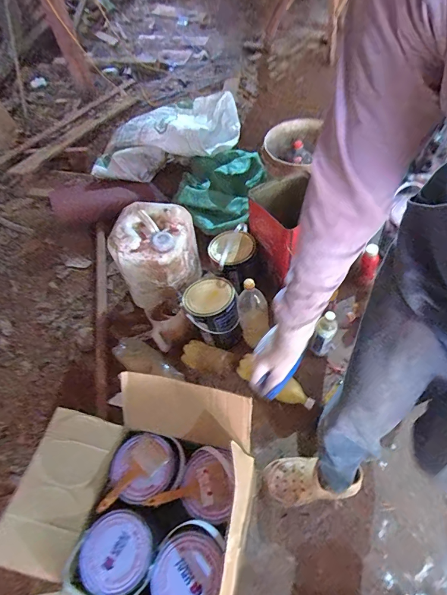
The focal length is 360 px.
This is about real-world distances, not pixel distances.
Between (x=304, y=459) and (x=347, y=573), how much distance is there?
0.885ft

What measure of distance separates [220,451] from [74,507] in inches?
14.31

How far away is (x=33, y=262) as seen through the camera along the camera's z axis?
63.75 inches

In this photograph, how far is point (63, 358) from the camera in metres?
1.33

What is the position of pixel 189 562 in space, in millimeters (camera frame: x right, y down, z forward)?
(-72, 569, 773)

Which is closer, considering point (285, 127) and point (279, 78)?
point (285, 127)

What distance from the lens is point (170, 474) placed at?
870mm

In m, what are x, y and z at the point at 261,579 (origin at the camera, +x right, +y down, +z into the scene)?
(0.096, 0.707, 0.898)

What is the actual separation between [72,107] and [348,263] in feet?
8.62

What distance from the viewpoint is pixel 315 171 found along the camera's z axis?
38.6 centimetres

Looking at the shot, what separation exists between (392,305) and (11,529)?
2.950 feet

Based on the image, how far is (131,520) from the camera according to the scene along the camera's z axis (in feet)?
2.73

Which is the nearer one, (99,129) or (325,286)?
(325,286)

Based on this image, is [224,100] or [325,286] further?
[224,100]

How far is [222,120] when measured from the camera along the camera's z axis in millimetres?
1790

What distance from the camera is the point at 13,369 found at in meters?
1.34

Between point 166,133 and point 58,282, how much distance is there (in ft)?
2.73

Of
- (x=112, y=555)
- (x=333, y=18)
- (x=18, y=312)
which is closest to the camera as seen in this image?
(x=112, y=555)

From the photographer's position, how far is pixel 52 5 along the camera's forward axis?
5.820ft

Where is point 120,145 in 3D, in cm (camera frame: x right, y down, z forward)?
(-49.1, -73.0, 171.9)

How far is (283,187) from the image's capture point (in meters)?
1.32

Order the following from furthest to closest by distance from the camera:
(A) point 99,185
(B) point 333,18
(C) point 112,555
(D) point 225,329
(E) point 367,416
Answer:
(B) point 333,18, (A) point 99,185, (D) point 225,329, (C) point 112,555, (E) point 367,416

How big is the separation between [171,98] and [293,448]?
2313 mm
